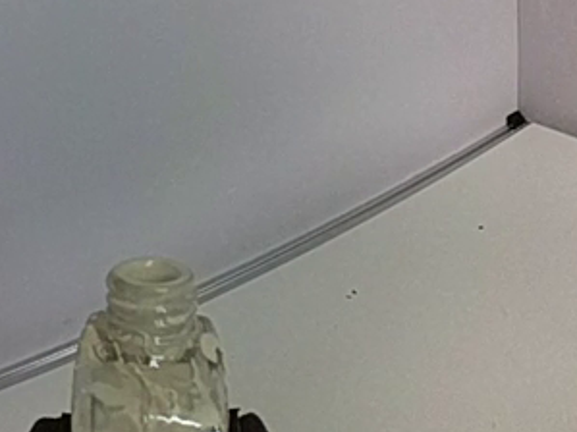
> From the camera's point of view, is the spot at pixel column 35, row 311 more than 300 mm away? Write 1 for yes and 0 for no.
1
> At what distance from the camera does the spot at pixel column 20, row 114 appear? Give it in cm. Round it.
approx. 57 cm
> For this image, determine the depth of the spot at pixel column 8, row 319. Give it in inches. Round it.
approx. 26 in
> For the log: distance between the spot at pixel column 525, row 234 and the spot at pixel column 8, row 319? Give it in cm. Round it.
approx. 59 cm
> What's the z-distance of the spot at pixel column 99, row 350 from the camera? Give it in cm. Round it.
approx. 9 cm
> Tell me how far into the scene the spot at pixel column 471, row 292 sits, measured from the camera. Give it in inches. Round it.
approx. 27 in
